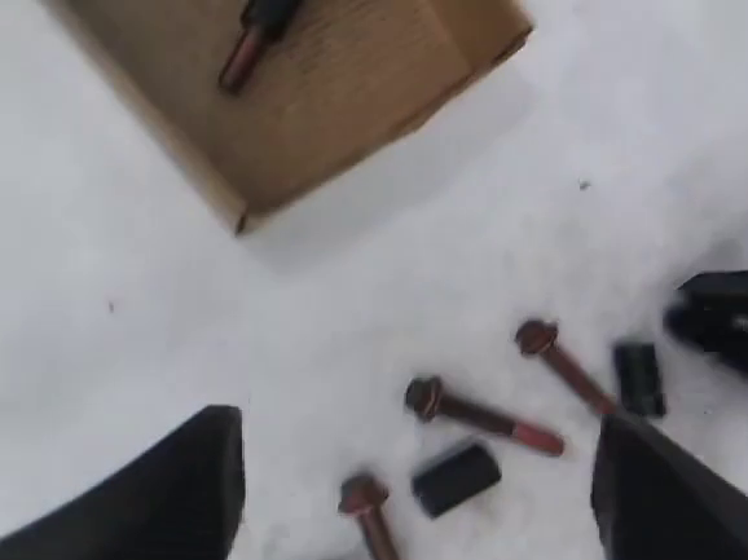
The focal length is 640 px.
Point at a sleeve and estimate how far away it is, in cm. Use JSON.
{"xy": [456, 477], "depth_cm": 24.8}
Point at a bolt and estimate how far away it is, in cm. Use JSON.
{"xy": [485, 417], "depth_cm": 26.2}
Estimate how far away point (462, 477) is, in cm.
24.9
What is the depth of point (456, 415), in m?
0.257
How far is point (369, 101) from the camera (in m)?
0.277
